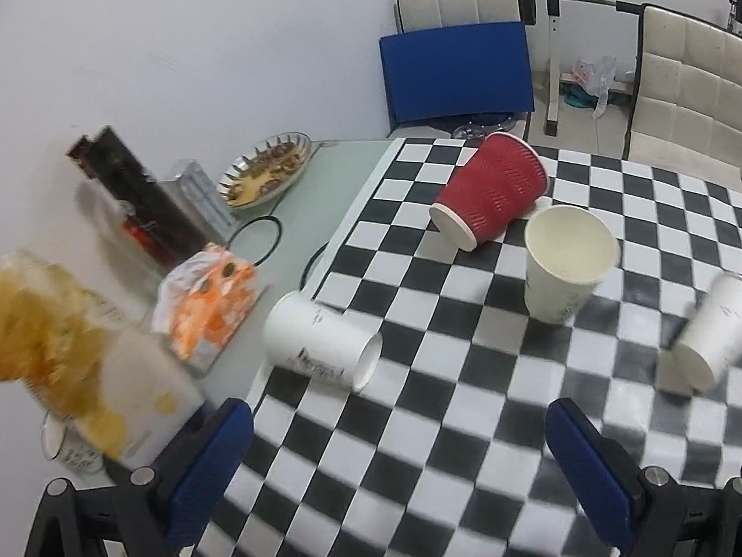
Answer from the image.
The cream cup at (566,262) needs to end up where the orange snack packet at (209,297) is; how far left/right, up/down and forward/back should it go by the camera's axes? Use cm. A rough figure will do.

Left: 34 cm, down: 3 cm, forward: 11 cm.

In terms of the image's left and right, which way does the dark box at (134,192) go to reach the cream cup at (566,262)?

Right.

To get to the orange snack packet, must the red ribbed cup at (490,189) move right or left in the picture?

Left.

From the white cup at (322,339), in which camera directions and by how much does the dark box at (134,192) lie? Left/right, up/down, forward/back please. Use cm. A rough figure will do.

Left: 24 cm, up: 15 cm, forward: 3 cm.

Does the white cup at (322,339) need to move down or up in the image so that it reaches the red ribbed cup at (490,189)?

Up.

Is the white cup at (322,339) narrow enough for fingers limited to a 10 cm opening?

Yes.

